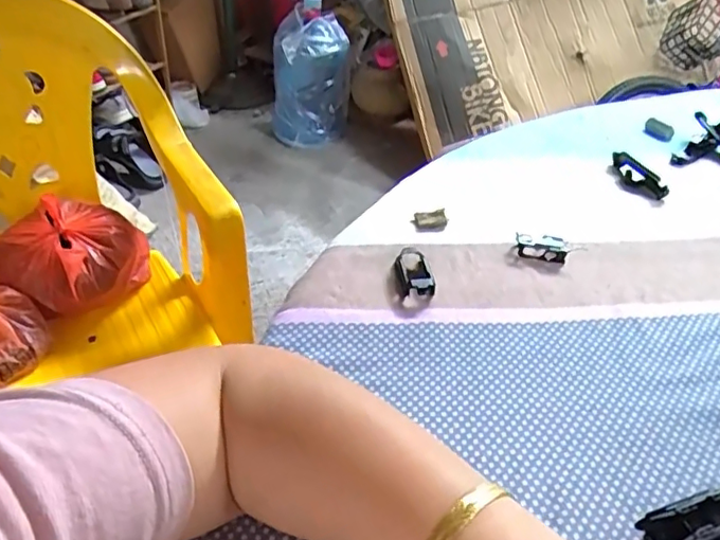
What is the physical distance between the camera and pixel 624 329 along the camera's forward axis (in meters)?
0.422

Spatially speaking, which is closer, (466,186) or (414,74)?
(466,186)

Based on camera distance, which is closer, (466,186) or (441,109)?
(466,186)

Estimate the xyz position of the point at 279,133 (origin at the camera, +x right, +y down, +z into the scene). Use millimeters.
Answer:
(-325, -545, 2425)

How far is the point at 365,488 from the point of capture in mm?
241

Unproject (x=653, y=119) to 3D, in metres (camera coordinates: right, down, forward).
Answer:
(0.323, -0.166, 0.666)

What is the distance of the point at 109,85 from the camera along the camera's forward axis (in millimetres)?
2149

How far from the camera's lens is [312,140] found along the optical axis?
2360 mm

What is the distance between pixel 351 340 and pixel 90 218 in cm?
76.4

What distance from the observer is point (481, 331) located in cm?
41.4

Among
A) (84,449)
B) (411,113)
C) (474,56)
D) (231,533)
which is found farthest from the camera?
(411,113)

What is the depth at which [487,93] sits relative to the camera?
2.132 meters

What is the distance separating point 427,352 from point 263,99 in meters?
2.550

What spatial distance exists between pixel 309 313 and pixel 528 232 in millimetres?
191

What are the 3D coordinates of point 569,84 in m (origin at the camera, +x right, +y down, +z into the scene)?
(0.745, -0.662, 2.157)

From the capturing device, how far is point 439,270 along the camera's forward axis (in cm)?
45.5

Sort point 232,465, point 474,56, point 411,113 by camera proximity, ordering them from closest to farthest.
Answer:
point 232,465, point 474,56, point 411,113

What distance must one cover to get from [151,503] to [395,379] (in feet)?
0.601

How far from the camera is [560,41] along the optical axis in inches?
85.73

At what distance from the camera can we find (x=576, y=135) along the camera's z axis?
0.640 m

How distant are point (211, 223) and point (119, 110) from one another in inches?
65.44

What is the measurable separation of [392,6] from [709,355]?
1.905 meters
